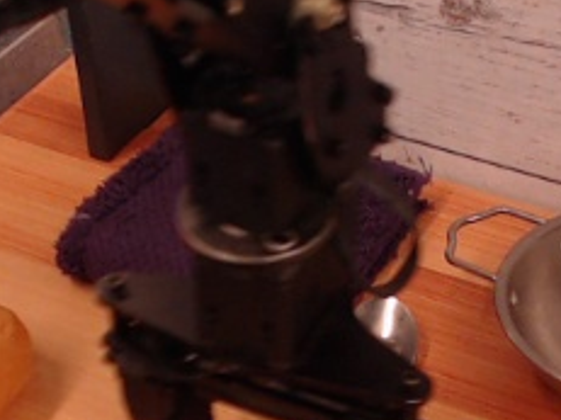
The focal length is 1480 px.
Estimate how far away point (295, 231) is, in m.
0.37
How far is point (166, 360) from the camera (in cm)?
43.0
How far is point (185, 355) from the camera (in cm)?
43.1
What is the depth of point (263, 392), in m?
0.42
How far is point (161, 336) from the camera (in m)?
0.43
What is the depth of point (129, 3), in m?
0.30
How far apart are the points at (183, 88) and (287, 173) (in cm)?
3.5
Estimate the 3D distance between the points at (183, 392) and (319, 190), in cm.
10.3
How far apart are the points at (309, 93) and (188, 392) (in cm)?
14.2
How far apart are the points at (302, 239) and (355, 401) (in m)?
0.06
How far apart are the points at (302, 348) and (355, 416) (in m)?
0.02
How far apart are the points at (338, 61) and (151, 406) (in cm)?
13.6
